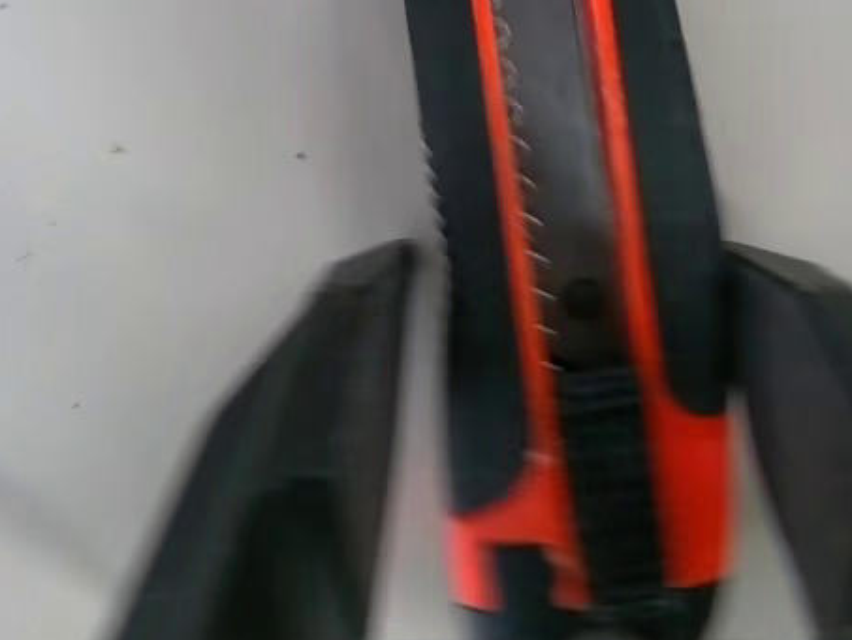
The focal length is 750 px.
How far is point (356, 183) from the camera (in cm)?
9.6
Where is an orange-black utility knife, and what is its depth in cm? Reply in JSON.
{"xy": [589, 443], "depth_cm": 8.7}
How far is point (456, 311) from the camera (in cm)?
9.1
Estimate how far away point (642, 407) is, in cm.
8.7
